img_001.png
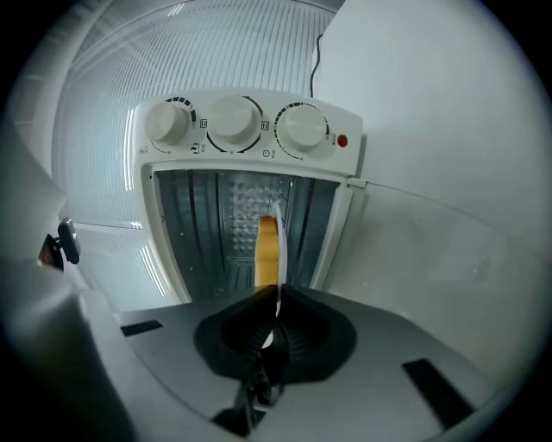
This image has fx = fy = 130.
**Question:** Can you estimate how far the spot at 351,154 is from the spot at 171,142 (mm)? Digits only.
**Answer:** 171

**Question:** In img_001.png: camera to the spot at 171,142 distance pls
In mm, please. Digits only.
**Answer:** 85

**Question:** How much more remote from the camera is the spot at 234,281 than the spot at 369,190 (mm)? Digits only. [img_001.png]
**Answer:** 236

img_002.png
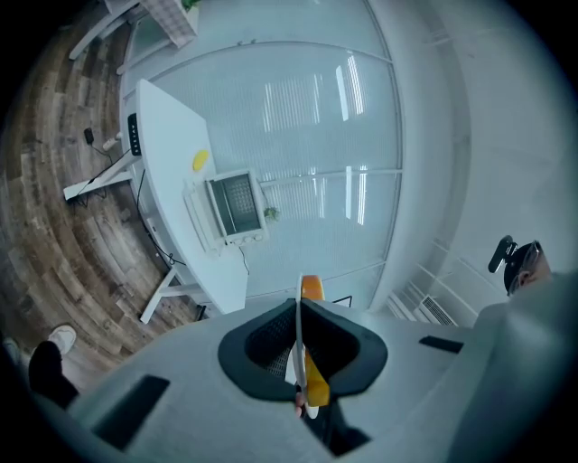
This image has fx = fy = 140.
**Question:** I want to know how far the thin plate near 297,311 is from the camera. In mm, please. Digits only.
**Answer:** 96

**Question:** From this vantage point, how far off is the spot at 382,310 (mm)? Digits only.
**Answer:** 2363

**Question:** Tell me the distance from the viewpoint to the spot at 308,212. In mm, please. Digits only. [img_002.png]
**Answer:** 1114

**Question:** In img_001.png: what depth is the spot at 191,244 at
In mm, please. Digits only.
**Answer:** 201

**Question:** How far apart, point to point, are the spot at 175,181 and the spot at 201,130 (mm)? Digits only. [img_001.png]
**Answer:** 91

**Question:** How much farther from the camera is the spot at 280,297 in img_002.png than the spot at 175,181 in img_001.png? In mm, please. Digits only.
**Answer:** 1366

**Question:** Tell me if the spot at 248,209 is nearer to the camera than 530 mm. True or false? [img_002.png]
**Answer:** false

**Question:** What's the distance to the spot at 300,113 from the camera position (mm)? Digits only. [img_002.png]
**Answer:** 773

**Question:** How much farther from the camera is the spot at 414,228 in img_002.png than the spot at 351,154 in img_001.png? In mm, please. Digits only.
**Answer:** 1337

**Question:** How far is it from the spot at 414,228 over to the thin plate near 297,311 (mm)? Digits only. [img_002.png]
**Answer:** 2118

